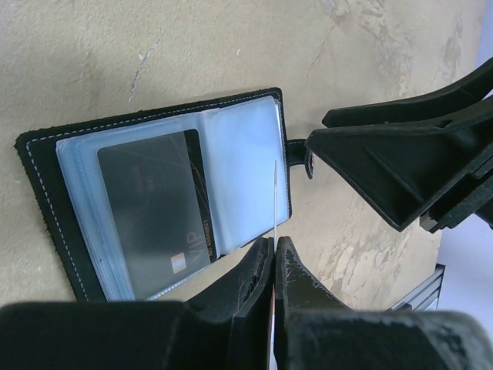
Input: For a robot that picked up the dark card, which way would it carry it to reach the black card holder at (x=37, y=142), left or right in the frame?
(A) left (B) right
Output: A
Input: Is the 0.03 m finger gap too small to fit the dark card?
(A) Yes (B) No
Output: A
